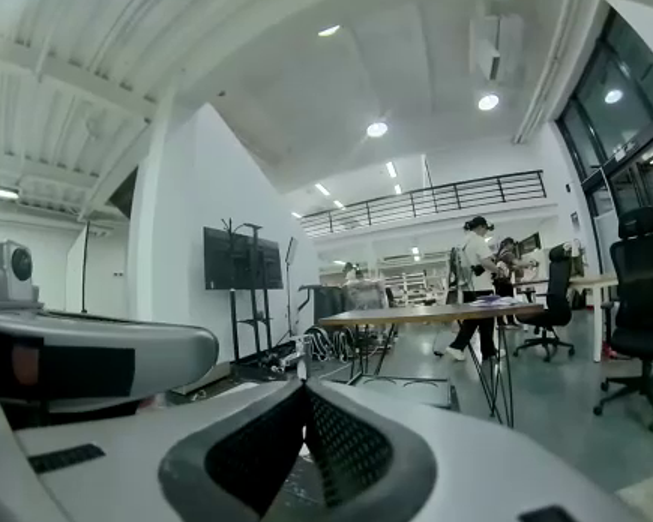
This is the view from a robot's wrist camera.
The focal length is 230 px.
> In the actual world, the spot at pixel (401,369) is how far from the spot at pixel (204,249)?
Best guess: 253.5 cm.
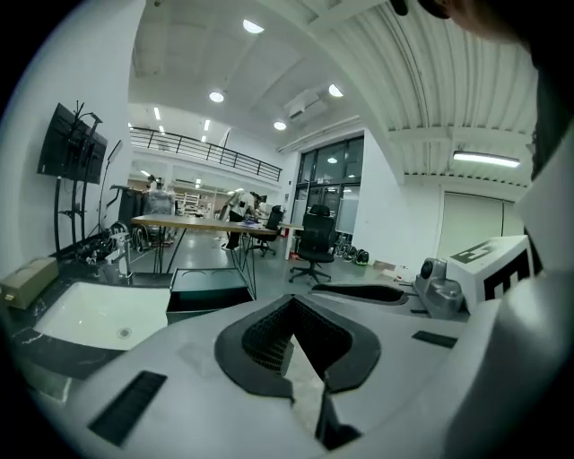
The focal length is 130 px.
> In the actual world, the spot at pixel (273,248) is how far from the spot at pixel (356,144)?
Best guess: 483.8 cm.
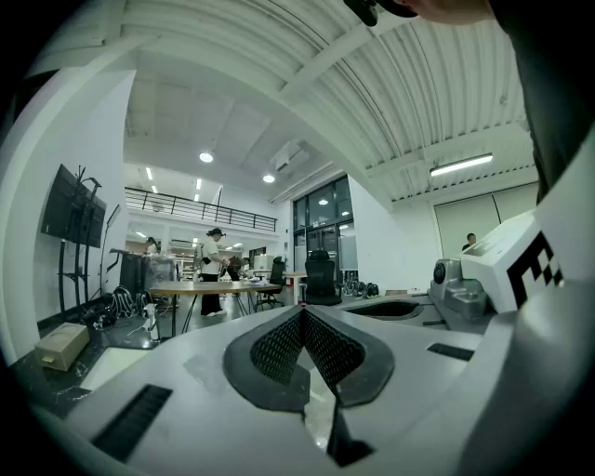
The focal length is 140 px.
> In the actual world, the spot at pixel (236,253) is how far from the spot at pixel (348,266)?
Best guess: 566.5 cm.
